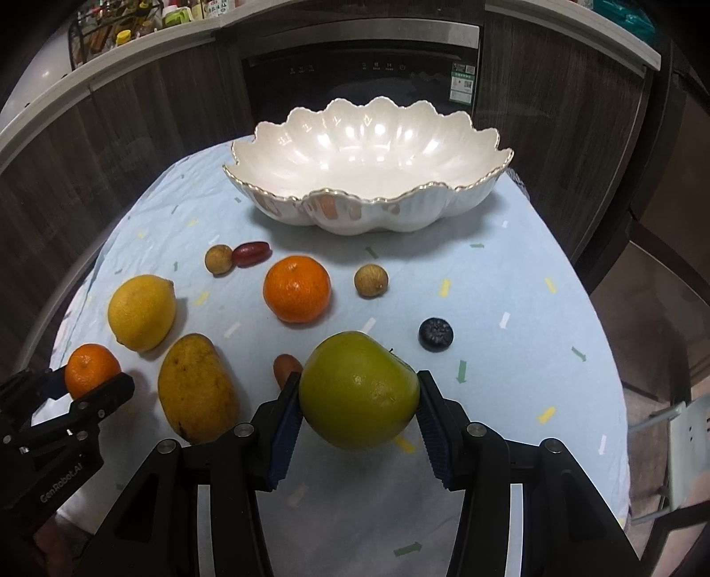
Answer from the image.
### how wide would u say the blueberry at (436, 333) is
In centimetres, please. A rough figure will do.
2 cm.

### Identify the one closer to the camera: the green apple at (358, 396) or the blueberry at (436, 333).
The green apple.

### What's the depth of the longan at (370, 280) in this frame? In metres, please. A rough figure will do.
0.18 m.

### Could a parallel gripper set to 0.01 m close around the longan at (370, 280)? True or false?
False.

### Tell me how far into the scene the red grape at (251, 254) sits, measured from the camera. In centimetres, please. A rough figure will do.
21 cm.

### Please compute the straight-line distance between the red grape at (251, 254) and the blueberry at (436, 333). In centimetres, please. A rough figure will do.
16 cm.

